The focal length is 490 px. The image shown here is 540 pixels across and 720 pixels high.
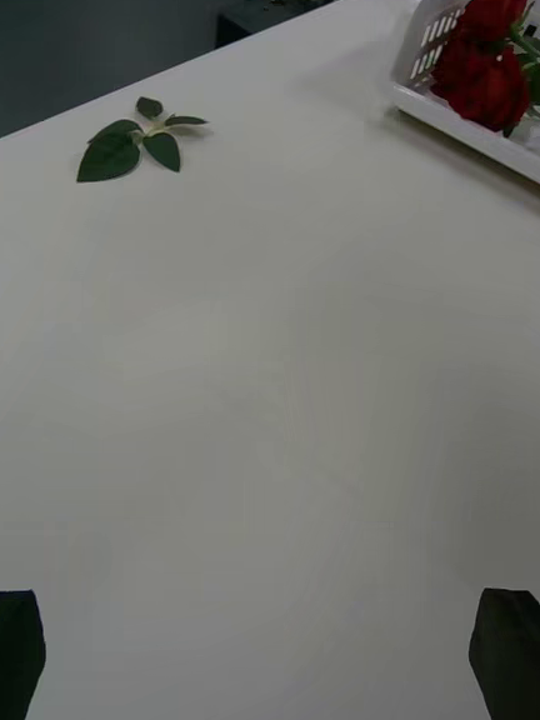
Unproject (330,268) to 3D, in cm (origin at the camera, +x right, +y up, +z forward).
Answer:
(5.5, 8.4, 44.9)

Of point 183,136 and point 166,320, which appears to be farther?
point 183,136

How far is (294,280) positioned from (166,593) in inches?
10.56

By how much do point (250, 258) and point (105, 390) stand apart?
17.8 centimetres

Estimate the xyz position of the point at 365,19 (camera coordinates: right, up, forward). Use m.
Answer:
(0.157, 0.559, 0.799)

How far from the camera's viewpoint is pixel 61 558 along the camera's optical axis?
274 mm

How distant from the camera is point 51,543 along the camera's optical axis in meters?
0.278

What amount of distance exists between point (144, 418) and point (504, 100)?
1.972 feet

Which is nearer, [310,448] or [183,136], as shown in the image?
[310,448]

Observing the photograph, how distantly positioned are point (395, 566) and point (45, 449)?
0.233m

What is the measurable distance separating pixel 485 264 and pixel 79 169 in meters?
0.407

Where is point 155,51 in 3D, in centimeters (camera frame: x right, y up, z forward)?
(-50.7, 137.1, 215.2)

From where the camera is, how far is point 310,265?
0.446m

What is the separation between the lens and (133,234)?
1.402ft

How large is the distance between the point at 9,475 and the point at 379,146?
1.711 feet

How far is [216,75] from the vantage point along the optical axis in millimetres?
607

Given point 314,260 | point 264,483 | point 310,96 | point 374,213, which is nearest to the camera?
point 264,483

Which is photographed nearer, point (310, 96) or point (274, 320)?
point (274, 320)

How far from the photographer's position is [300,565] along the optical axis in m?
0.297

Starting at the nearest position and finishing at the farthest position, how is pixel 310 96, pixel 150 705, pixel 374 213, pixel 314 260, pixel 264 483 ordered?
1. pixel 150 705
2. pixel 264 483
3. pixel 314 260
4. pixel 374 213
5. pixel 310 96

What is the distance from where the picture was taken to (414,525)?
32.5 cm

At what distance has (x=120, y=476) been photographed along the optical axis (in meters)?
0.307

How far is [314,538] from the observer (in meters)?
0.308
